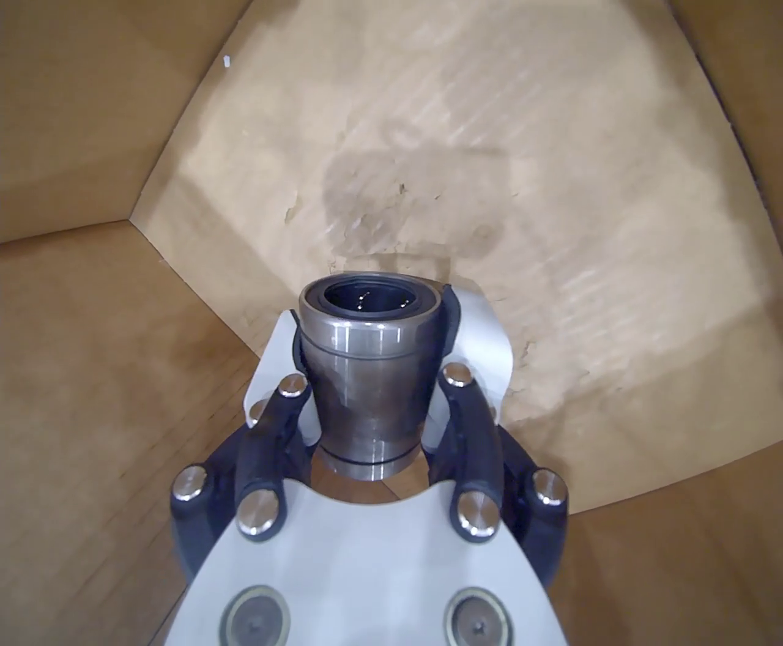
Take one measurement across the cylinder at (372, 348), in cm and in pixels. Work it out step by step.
Real size ≈ 7.8 cm
Opposite edges: (367, 273), (382, 478)
Size in the image = sqrt((382 - 367)^2 + (478 - 273)^2) = 206 px
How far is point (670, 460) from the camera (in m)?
0.131
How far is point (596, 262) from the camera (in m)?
0.105
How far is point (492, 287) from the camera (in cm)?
11.8
